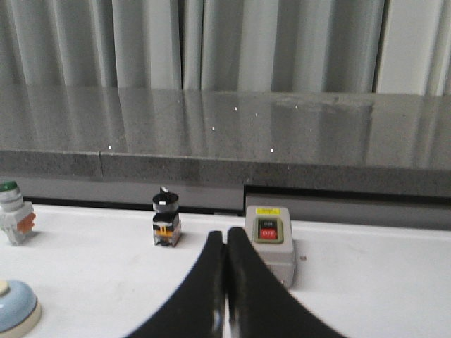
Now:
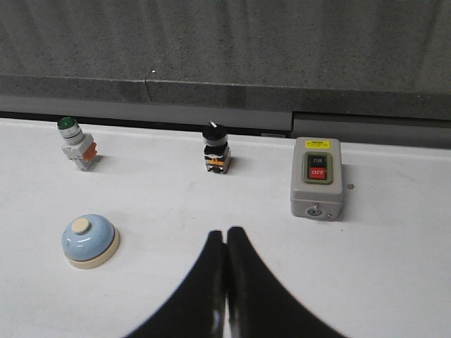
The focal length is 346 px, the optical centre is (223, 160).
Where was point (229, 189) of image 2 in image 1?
[177, 260]
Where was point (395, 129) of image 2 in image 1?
[341, 205]
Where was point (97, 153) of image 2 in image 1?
[34, 227]
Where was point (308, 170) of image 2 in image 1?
[259, 231]
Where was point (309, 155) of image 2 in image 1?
[260, 220]
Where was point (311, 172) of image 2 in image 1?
[262, 233]
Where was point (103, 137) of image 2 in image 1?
[44, 216]
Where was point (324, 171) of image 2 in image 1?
[275, 232]
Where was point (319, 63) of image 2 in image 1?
[267, 146]
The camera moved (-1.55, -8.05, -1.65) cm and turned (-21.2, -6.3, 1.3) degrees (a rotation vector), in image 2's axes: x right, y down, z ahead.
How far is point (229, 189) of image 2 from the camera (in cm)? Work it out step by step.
In image 1: (177, 260)
Lens distortion: small
Without the rotation = (177, 260) rotated by (21.2, 6.3, -1.3) degrees = (217, 129)
Disparity in y = 129 − 189 = -60 px
Pixels from centre = 129 − 160 = -31 px
Depth = (focal length × move down − pixels from centre × move ahead) ÷ disparity = (346 × (-8.05) − (-31) × (-1.65)) ÷ (-60) = (-2785.3 − 51.15) ÷ (-60) = -2836.45 ÷ (-60) = 47.3 cm
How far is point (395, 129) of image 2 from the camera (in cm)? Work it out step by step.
In image 1: (341, 205)
Lens distortion: small
Without the rotation = (341, 205) rotated by (21.2, 6.3, -1.3) degrees = (389, 71)
Disparity in y = 71 − 129 = -58 px
Pixels from centre = 71 − 160 = -89 px
Depth = (focal length × move down − pixels from centre × move ahead) ÷ disparity = (346 × (-8.05) − (-89) × (-1.65)) ÷ (-58) = (-2785.3 − 146.85) ÷ (-58) = -2932.15 ÷ (-58) = 50.6 cm
